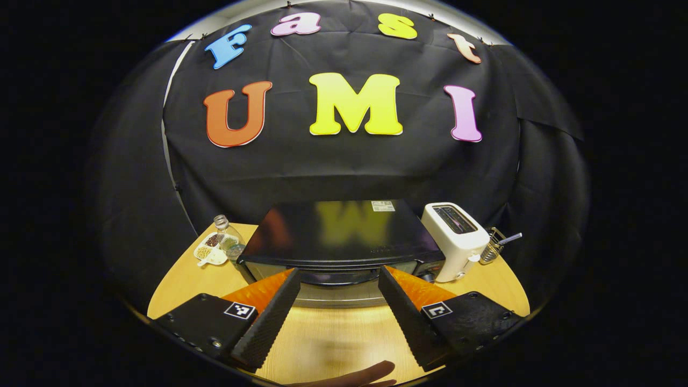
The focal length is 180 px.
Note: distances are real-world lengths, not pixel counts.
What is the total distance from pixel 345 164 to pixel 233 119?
0.507m

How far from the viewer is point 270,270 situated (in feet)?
0.722

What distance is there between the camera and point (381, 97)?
20.98 inches

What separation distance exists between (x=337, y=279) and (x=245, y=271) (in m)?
0.148

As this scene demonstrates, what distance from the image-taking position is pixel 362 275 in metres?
0.214

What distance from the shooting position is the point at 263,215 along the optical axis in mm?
697

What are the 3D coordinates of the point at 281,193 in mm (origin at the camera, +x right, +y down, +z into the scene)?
(-242, -19, 661)

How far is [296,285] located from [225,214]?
75.4 centimetres

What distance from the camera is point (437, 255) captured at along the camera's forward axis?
0.216 m

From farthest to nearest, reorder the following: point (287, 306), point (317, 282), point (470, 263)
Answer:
point (470, 263) → point (317, 282) → point (287, 306)

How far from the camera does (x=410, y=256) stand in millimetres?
221

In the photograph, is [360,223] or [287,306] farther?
[360,223]

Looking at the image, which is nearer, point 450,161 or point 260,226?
point 260,226

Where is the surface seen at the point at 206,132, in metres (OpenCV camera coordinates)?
(-0.573, -0.315, 0.510)

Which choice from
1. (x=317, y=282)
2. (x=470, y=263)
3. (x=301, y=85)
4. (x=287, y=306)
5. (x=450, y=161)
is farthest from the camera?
(x=450, y=161)

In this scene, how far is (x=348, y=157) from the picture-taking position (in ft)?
2.026

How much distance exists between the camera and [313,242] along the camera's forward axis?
261mm

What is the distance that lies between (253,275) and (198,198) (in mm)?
700

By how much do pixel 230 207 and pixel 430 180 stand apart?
881 mm

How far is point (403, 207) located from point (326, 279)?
0.238 m

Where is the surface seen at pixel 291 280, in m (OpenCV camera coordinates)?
(-0.040, 0.074, 0.118)

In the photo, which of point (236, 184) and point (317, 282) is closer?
point (317, 282)

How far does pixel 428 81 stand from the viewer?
1.596ft
